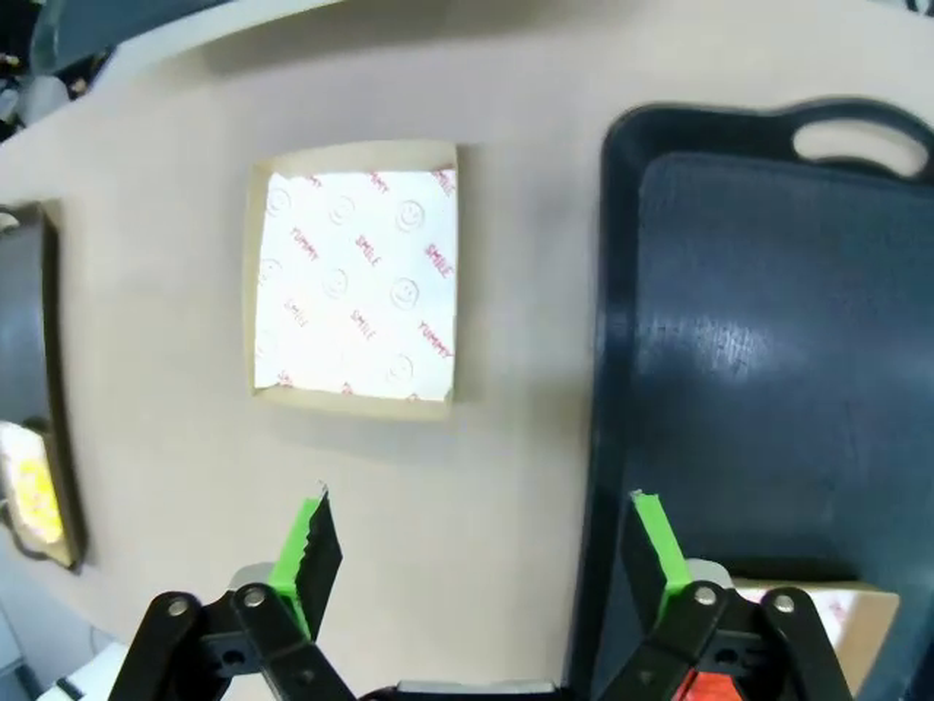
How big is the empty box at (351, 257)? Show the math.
Real span: about 15.2 cm
Edge pixels: (347, 412), (354, 143)
Span in pixels = sqrt((354 - 347)^2 + (412 - 143)^2) = 269 px
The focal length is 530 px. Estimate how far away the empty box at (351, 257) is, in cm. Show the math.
Depth = focal length * real span / span in pixels = 530 * 15.2 / 269 = 29.9 cm
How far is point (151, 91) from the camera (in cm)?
33.2
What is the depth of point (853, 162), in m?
0.214
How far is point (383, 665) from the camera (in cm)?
34.0
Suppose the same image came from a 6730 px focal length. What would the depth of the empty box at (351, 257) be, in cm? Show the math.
Depth = focal length * real span / span in pixels = 6730 * 15.2 / 269 = 380.3 cm
